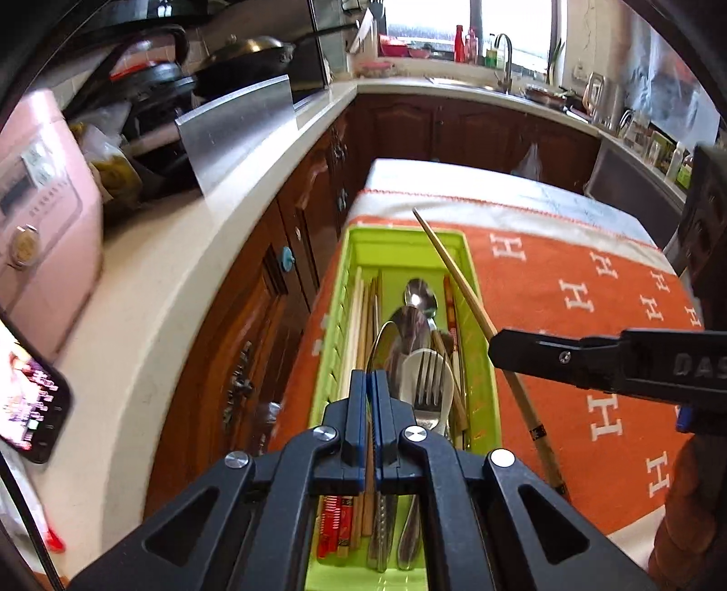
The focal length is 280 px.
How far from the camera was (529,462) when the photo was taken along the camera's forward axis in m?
0.164

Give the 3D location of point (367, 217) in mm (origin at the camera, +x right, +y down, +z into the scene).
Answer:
(7, -120, 356)

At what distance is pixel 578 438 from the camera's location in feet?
0.548

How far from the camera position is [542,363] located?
95 millimetres

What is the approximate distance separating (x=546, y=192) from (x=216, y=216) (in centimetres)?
56.0

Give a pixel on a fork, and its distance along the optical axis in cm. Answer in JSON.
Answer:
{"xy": [428, 377], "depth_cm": 19.2}

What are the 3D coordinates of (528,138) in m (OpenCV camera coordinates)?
(0.696, -0.710, 0.852)

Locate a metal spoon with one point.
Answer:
(384, 345)

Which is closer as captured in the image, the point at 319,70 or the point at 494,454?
the point at 494,454

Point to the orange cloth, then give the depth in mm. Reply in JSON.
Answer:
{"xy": [568, 318], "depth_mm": 245}

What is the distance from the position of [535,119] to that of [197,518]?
133.1 cm

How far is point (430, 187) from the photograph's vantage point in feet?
1.360

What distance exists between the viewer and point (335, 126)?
24.63 inches

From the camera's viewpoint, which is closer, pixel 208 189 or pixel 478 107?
pixel 208 189

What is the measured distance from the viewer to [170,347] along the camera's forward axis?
15.2cm

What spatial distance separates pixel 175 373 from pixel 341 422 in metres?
0.136

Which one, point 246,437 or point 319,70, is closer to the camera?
point 246,437

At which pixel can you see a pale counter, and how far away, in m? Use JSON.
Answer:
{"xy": [150, 291], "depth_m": 0.162}

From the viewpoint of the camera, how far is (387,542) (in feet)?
0.446

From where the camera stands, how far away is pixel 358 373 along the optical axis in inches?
4.71

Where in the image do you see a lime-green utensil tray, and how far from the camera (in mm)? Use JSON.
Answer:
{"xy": [468, 326], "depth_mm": 221}

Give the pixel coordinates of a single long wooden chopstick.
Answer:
(474, 304)

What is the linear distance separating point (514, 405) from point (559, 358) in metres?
0.133
